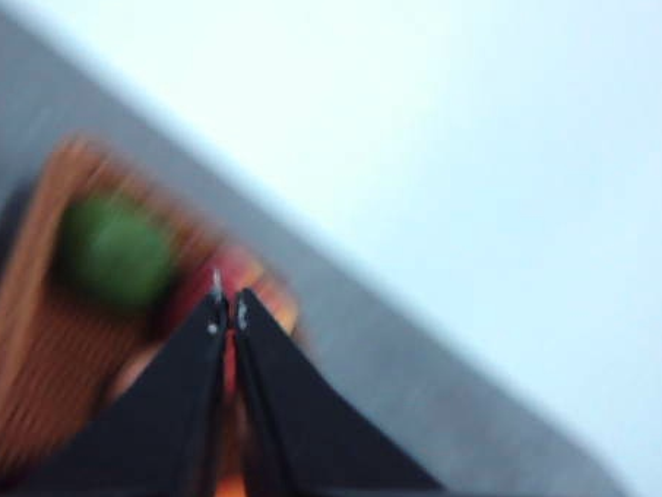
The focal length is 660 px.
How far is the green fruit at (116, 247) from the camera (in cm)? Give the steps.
Real span ~ 5.4 cm
Edges: (92, 297), (136, 208)
Apparent span = sqrt((136 - 92)**2 + (297 - 208)**2) = 99 px
Distance from the camera = focal length * real span / apparent span = 660 * 5.4 / 99 = 36.0 cm
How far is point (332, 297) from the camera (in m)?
0.66
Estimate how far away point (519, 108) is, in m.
0.76
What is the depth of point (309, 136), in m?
0.77
